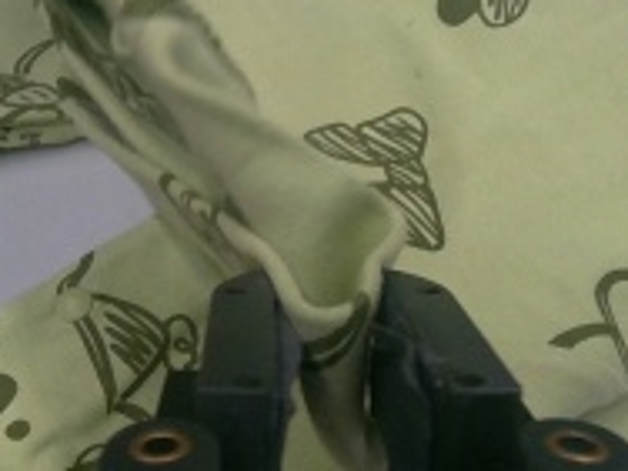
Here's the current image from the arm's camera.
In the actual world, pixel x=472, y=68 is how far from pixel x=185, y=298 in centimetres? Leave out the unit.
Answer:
10.1
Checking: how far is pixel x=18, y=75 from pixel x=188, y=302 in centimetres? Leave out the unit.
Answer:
10.6
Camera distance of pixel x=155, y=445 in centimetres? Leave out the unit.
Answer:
7.1
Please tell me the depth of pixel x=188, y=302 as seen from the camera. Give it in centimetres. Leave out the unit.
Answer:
16.9
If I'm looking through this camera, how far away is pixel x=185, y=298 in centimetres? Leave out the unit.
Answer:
16.9
